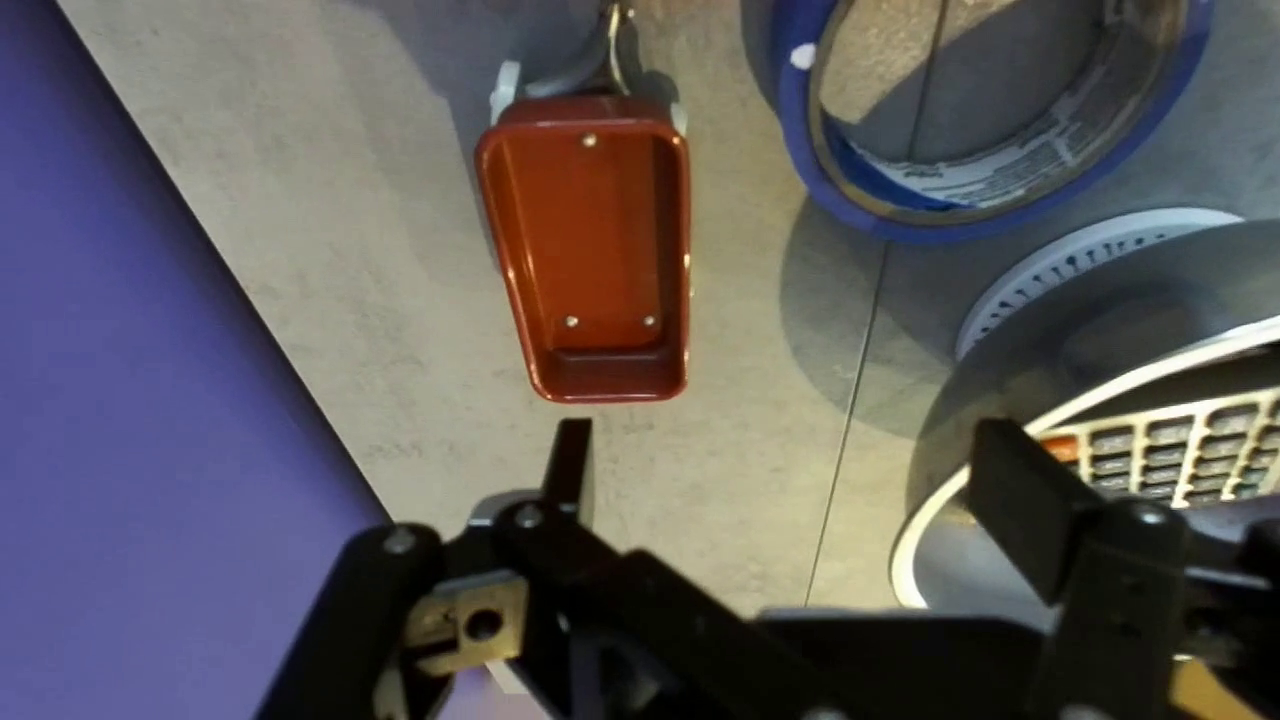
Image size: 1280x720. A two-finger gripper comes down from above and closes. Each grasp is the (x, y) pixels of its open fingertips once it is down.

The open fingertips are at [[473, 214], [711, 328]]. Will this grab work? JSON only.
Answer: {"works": true}

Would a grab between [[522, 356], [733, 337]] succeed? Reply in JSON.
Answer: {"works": false, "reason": "off_balance"}

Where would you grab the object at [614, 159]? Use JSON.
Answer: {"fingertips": [[483, 225], [723, 220]]}

